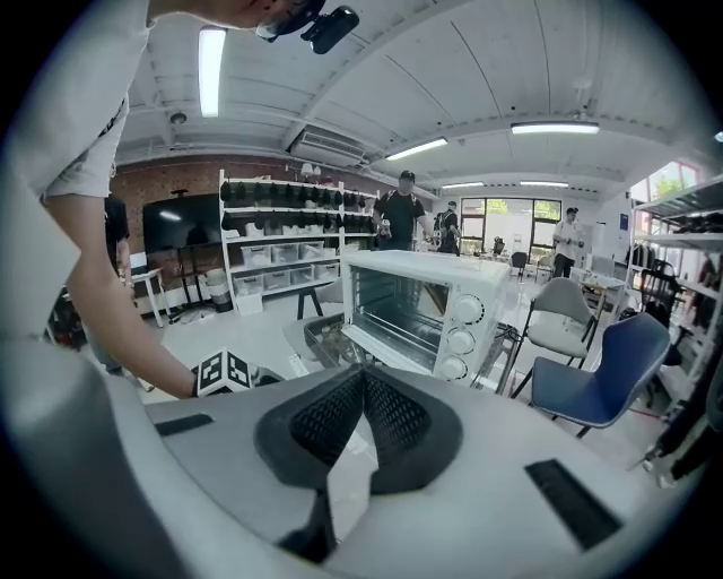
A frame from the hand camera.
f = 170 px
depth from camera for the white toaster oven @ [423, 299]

53.7 cm.

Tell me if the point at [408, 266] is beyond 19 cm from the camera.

Yes.

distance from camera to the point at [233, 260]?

244.9 cm.

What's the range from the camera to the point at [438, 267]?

34.4 cm.

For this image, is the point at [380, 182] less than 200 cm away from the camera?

No.

